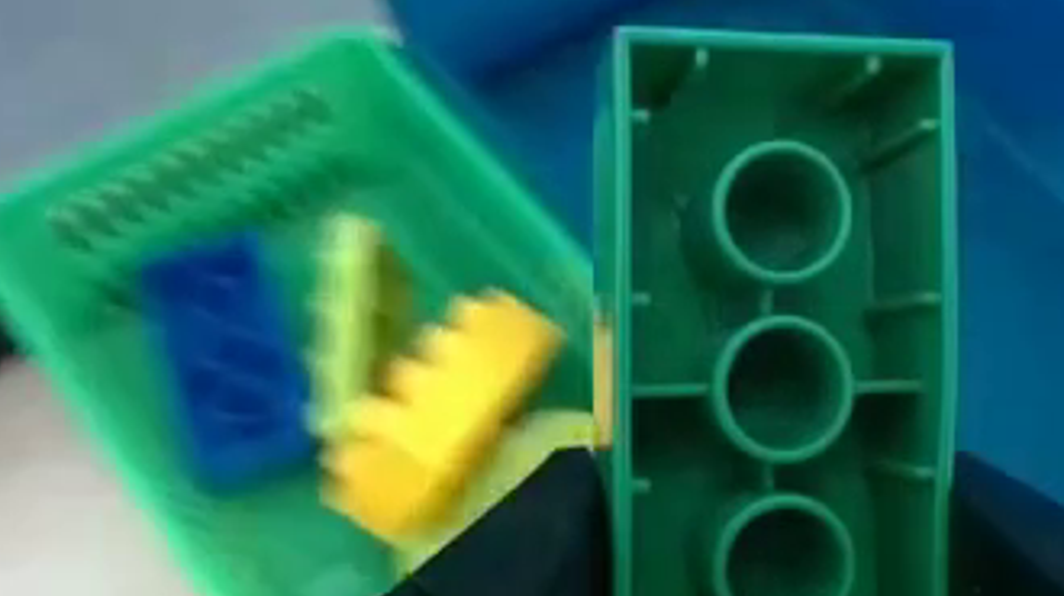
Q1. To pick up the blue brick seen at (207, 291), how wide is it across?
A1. My estimate is 0.031 m.

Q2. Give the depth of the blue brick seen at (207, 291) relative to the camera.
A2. Approximately 0.275 m.

